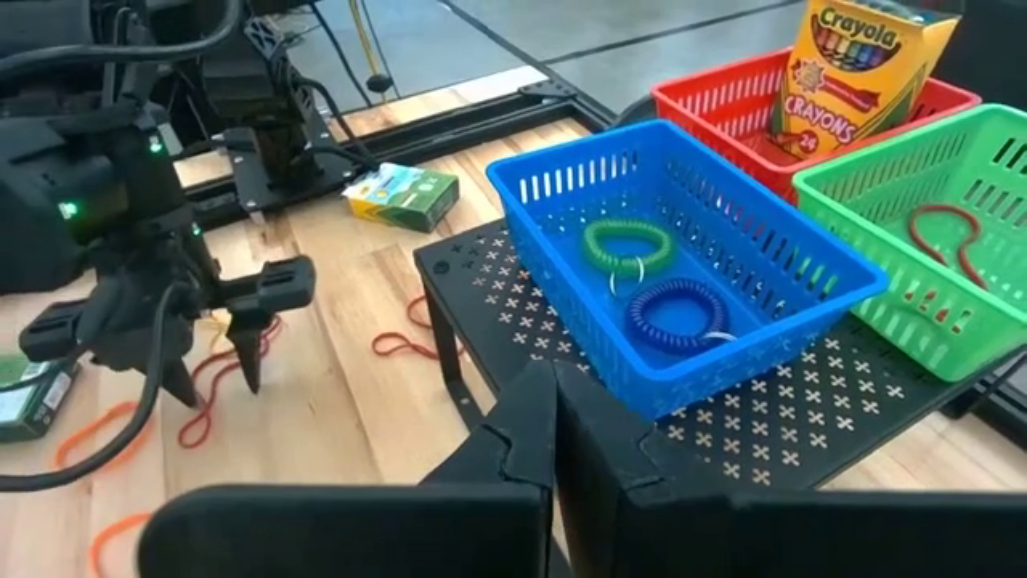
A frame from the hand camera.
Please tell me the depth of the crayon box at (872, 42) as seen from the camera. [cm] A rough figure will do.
Approx. 29 centimetres
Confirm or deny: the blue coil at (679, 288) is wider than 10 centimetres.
No
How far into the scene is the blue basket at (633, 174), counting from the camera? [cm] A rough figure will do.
Approx. 30 centimetres
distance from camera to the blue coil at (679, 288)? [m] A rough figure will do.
Approx. 0.27 metres
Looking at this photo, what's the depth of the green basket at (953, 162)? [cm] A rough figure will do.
Approx. 30 centimetres
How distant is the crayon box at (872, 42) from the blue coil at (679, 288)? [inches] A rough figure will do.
Approx. 7 inches
